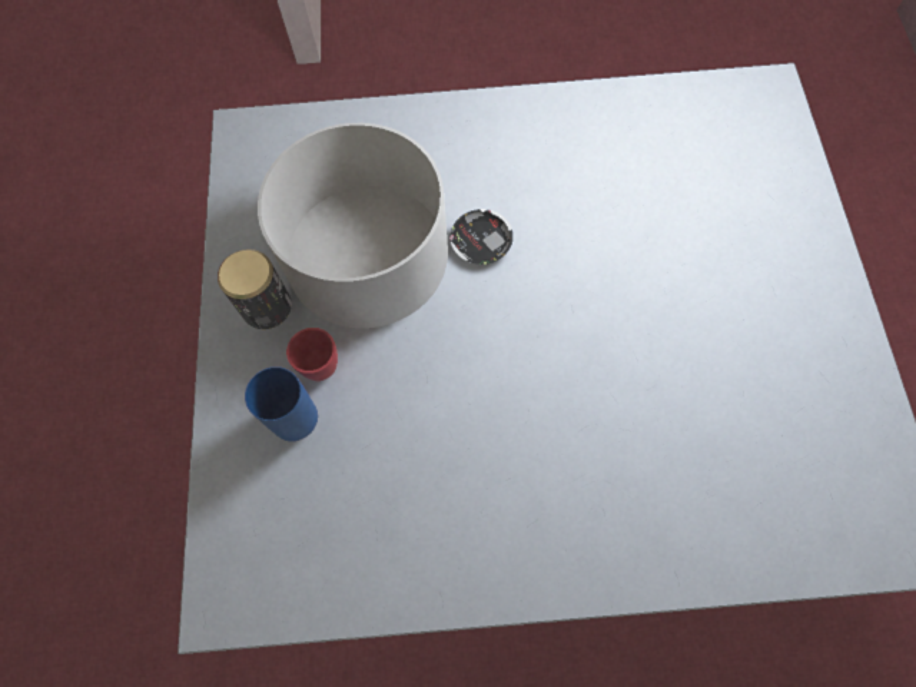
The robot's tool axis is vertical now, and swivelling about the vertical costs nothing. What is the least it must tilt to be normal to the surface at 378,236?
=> 0°
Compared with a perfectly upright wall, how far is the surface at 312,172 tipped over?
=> 0°
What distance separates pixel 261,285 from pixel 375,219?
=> 23 cm
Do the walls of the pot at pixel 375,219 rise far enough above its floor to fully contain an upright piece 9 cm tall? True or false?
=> true
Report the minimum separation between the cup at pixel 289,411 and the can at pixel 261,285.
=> 10 cm
